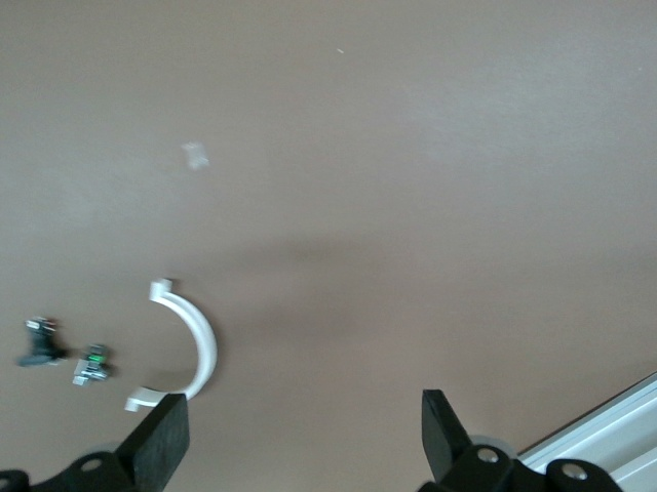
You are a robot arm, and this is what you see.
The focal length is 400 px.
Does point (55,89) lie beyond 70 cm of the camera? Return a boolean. False
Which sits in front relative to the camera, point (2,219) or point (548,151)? point (548,151)
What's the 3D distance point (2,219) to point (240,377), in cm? 38.9
